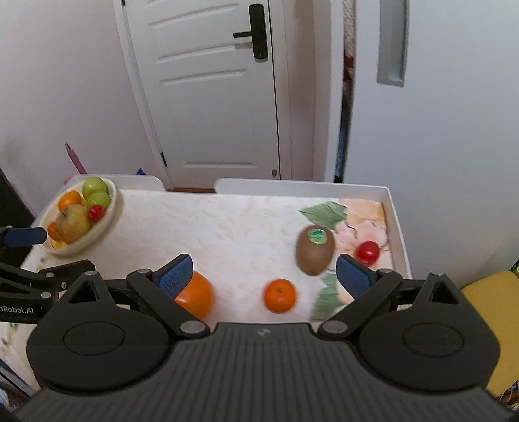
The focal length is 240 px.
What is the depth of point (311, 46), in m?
0.899
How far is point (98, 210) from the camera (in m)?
0.326
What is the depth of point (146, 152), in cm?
138.9
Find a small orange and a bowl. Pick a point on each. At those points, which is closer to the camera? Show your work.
Small orange: at (279, 295), depth ≈ 23.8 cm
Bowl: at (107, 217), depth ≈ 34.6 cm
Depths: 23.8 < 34.6
Closer: small orange
